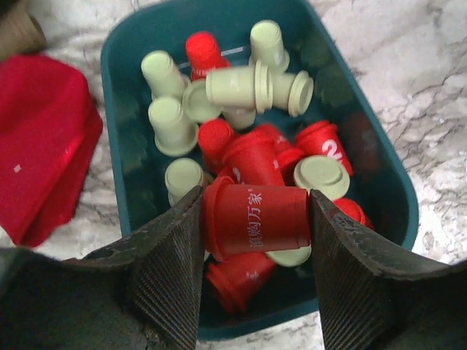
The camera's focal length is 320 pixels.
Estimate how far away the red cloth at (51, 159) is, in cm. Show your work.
True span ≈ 13.8 cm
Edges: (51, 58), (51, 232)
Span in pixels = 232 - 58 = 174 px
Distance from the camera = focal length × true span / span in pixels = 320 × 13.8 / 174 = 25.4 cm
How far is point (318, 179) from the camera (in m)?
0.21
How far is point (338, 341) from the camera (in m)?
0.09
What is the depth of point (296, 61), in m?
0.29
